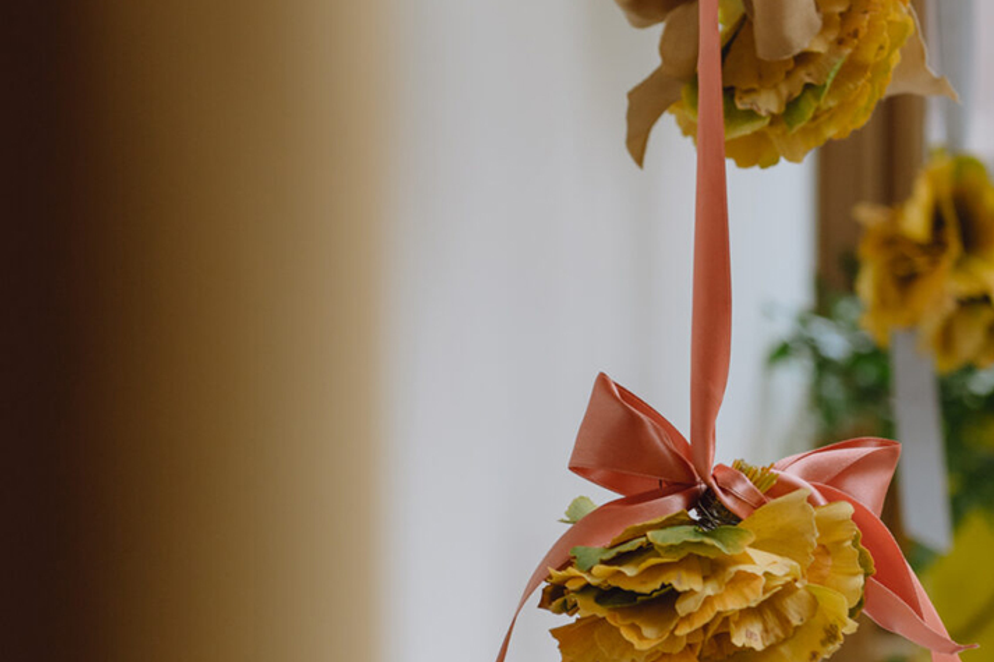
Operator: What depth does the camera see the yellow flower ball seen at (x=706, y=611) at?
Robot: roughly 0.65 metres
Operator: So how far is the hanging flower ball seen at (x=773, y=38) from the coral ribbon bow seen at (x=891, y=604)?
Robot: roughly 0.19 metres
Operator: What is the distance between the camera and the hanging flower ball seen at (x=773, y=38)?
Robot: roughly 0.74 metres
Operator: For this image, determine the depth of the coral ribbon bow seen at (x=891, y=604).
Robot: roughly 0.72 metres
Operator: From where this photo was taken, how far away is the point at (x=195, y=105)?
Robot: roughly 0.70 metres
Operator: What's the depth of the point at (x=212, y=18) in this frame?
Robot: roughly 0.70 metres
